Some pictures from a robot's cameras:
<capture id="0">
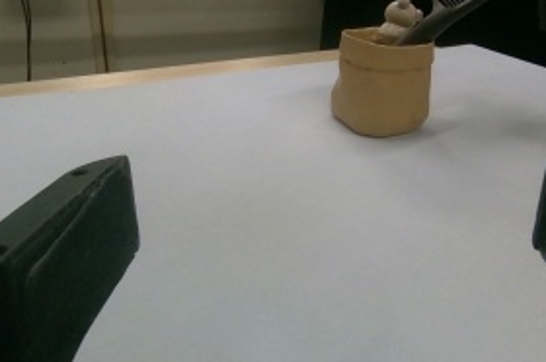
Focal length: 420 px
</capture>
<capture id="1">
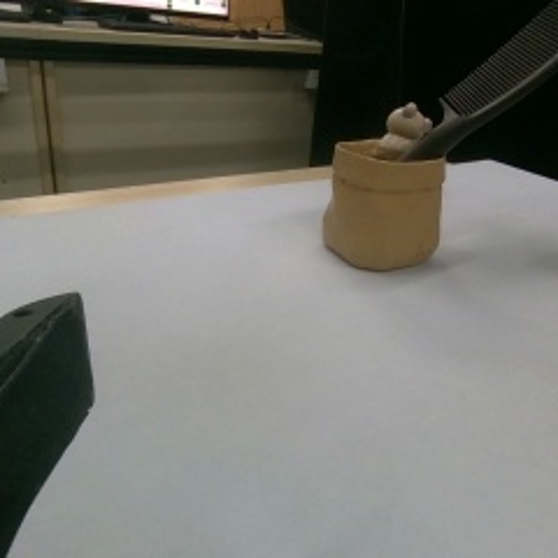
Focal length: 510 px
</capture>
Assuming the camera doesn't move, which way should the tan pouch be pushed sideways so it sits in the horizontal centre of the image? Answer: Left
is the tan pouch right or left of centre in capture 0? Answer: Right
